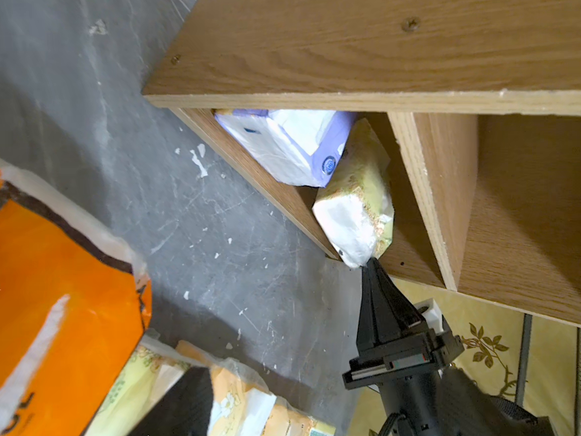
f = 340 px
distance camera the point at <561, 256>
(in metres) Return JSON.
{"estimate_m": 0.334}
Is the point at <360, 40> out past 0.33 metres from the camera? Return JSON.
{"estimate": false}
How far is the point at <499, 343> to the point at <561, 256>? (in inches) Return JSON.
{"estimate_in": 17.1}
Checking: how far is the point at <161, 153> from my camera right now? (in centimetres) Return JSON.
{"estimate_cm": 24.0}
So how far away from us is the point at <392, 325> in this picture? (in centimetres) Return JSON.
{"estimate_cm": 29.4}
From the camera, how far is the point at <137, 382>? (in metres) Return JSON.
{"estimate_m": 0.190}
